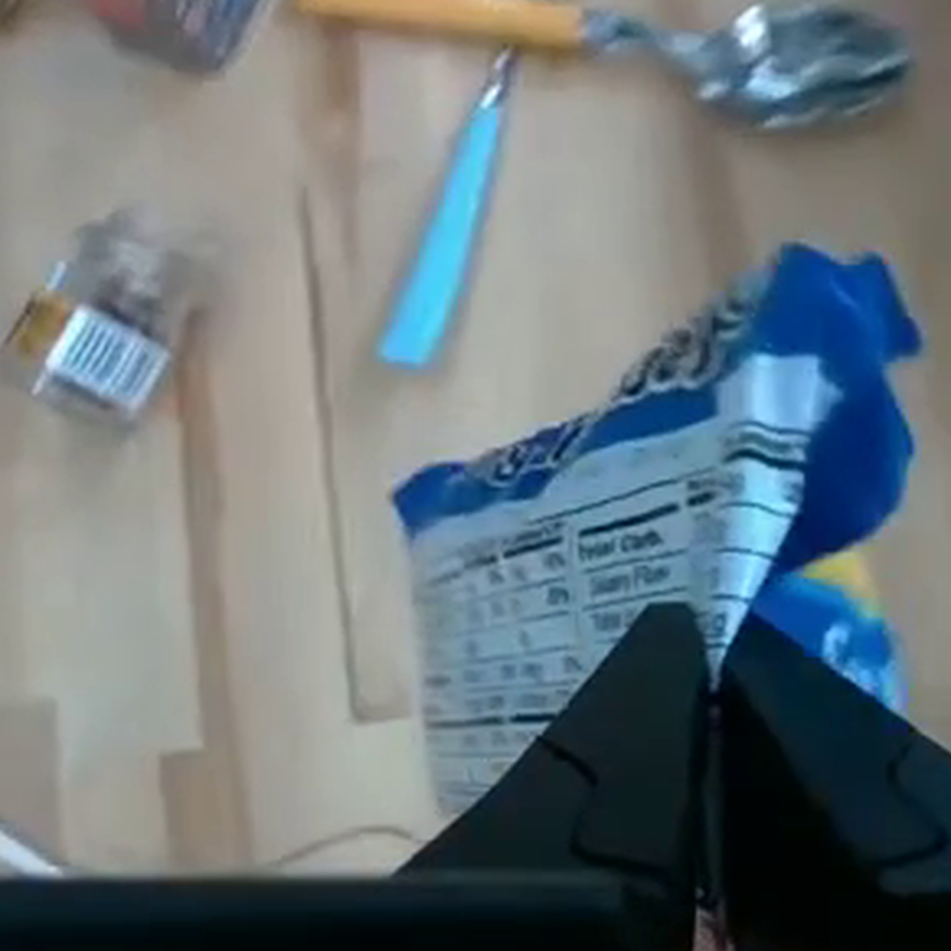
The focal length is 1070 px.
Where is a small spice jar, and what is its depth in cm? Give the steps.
Pixel: (93, 338)
Opposite edges: (59, 402), (160, 230)
Size in pixels = sqrt((160 - 59)**2 + (402 - 230)**2) = 199 px
Real size ~ 5.5 cm
Depth = focal length * real size / size in pixels = 1070 * 5.5 / 199 = 29.6 cm
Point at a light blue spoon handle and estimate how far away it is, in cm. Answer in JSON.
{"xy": [436, 279], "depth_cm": 30.8}
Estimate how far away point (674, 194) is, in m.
0.320
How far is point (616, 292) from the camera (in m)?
0.316
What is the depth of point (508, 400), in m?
0.312
